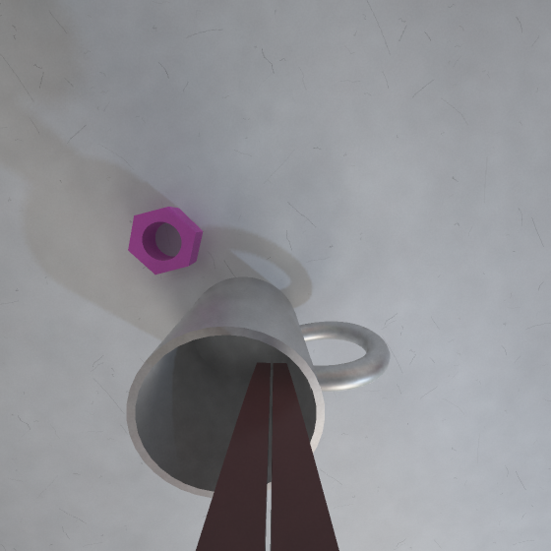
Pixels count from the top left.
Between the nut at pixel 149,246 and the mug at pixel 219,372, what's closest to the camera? nut
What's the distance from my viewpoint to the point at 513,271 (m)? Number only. 0.168
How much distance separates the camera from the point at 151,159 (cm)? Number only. 14.6
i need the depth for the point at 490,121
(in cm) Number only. 15.0
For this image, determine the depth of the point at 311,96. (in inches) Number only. 5.6
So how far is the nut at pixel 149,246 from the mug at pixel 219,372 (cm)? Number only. 8.8
